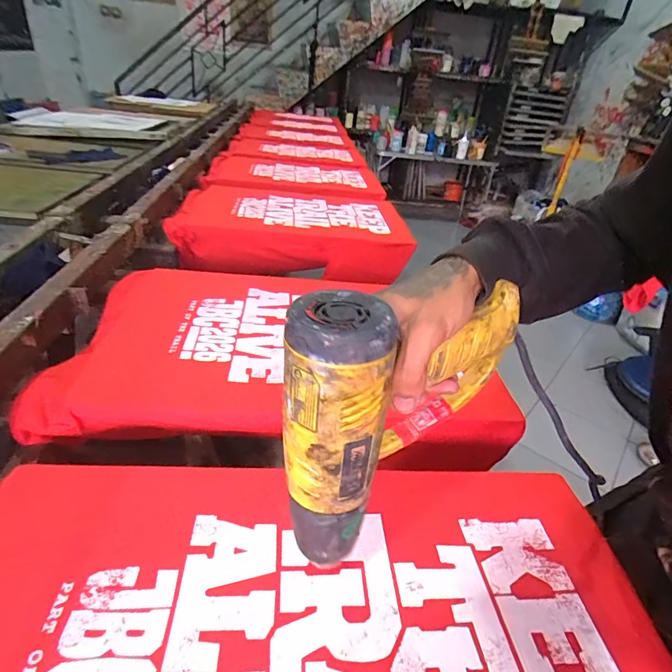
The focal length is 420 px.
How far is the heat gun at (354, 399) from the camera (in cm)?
32.9
